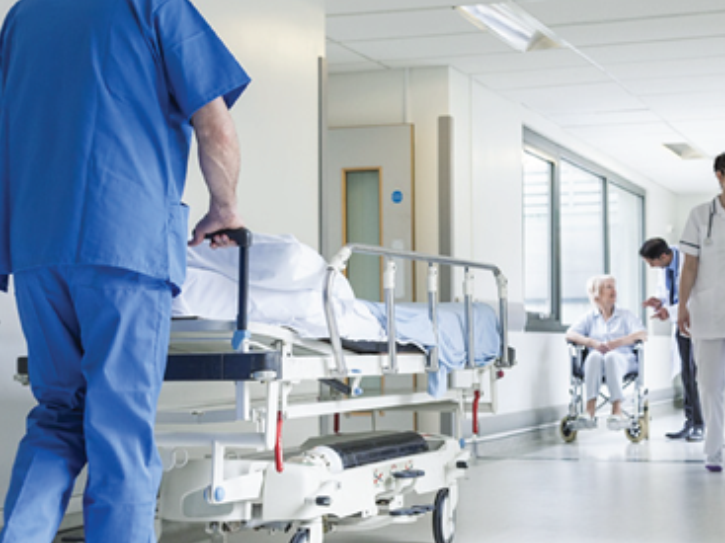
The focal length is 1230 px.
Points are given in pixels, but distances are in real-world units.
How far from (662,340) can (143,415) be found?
36.4ft

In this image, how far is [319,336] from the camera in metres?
3.36

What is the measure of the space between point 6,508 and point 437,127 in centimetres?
568

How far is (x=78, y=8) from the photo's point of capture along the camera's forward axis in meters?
2.41

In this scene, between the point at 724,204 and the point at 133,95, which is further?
the point at 724,204

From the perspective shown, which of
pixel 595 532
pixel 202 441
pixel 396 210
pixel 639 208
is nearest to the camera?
pixel 202 441

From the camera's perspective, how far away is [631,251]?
12.9 meters

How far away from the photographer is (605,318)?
28.7 ft

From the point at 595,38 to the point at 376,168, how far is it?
1.64m

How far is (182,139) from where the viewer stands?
8.29 ft

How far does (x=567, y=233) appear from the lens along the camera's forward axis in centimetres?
1057

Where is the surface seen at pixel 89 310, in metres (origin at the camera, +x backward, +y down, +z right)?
(-2.31, 0.07, -0.50)

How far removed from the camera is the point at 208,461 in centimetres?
335

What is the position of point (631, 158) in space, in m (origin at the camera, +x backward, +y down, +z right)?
(-11.62, -1.08, 2.58)

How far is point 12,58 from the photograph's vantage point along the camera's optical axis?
2461mm

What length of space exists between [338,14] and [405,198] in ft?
5.12

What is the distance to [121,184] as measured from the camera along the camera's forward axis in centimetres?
234

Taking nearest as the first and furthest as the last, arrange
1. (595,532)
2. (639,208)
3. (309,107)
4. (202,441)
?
(202,441)
(595,532)
(309,107)
(639,208)

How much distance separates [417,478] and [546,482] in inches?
83.3

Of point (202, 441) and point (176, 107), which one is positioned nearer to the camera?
point (176, 107)

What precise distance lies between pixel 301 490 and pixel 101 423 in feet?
3.86

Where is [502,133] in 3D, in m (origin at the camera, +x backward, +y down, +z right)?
(-8.66, -0.98, 1.00)

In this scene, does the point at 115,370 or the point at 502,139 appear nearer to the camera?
the point at 115,370
